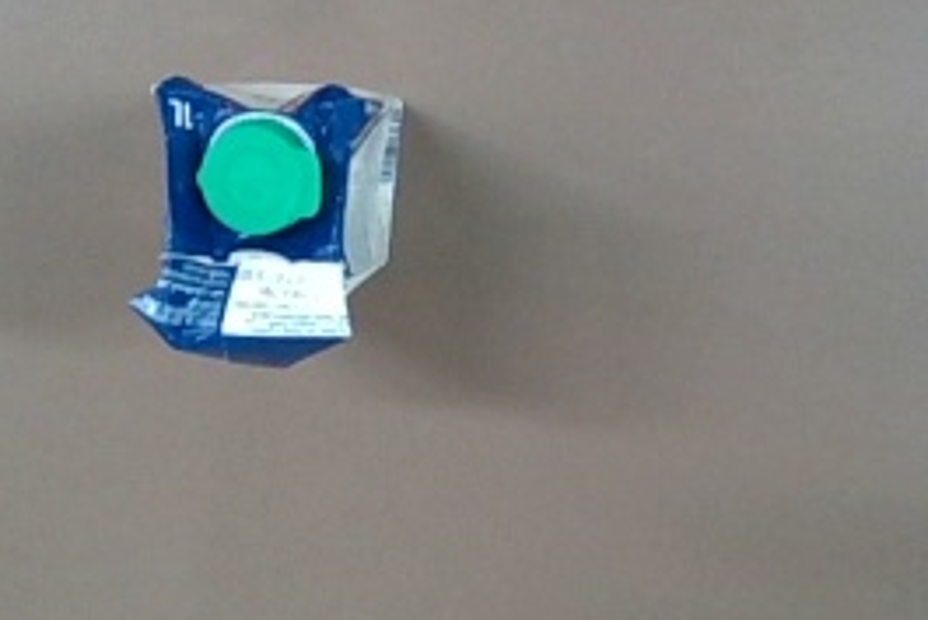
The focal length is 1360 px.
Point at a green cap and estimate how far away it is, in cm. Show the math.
Location: (260, 176)
Endpoints: (236, 115), (282, 229)
Size in pixels = sqrt((282 - 236)**2 + (229 - 115)**2) = 123 px
Actual size ~ 3.4 cm
Distance from the camera = focal length * actual size / size in pixels = 1360 * 3.4 / 123 = 37.6 cm
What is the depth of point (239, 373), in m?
0.580
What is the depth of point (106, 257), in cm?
57.7
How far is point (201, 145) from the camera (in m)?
0.386
